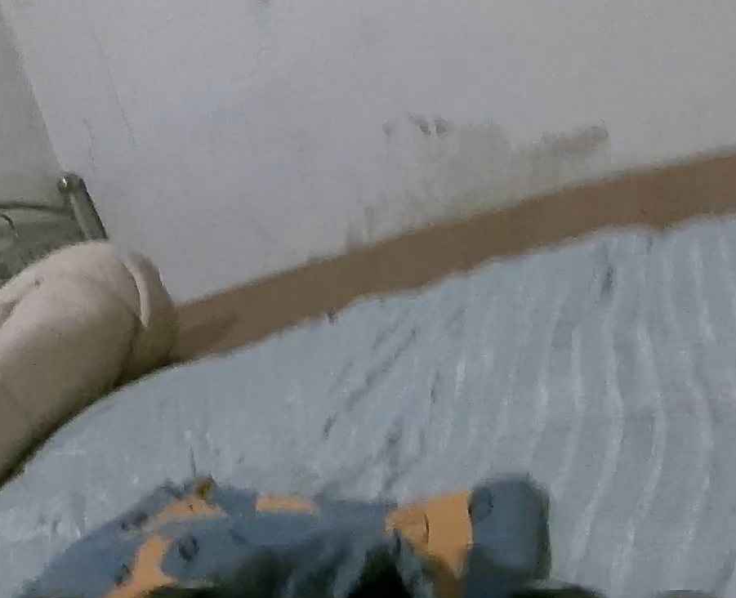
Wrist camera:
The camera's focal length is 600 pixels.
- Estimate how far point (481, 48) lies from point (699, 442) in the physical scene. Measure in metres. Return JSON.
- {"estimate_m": 1.20}
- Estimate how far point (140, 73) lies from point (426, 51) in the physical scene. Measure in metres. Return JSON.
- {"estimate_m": 0.87}
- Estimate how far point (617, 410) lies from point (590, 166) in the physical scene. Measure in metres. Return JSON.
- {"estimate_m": 1.09}
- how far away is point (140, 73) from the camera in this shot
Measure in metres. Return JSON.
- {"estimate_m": 1.64}
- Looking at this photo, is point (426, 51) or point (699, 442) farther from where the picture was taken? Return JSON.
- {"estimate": "point (426, 51)"}
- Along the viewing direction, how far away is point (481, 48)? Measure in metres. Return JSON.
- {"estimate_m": 1.24}
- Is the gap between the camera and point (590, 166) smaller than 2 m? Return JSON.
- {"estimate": true}
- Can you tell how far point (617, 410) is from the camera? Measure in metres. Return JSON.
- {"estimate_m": 0.26}
